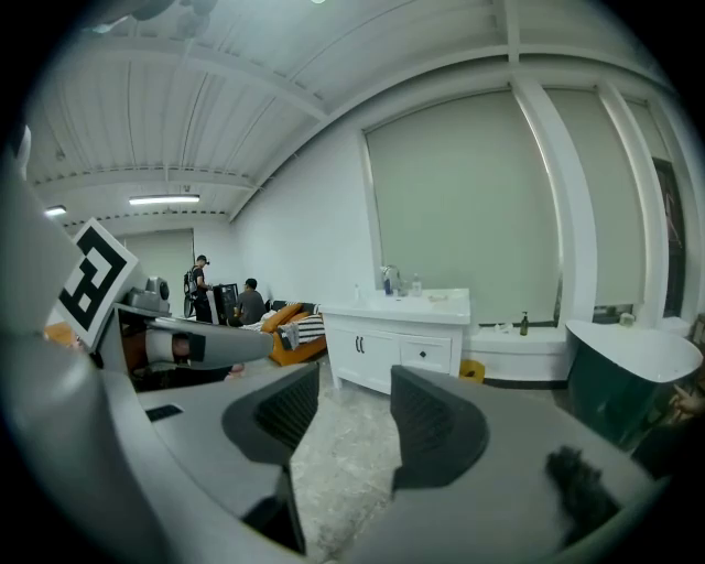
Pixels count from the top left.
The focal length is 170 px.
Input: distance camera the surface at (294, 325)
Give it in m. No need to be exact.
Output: 1.5
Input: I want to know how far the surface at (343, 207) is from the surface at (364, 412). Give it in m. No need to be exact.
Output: 1.8
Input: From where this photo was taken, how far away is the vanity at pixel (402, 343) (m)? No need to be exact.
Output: 0.9
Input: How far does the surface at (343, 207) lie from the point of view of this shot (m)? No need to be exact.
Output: 1.6
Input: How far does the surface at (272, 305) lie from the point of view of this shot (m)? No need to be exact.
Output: 2.6
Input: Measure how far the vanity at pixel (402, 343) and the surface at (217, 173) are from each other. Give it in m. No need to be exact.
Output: 3.4
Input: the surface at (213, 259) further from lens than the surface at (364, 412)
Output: yes
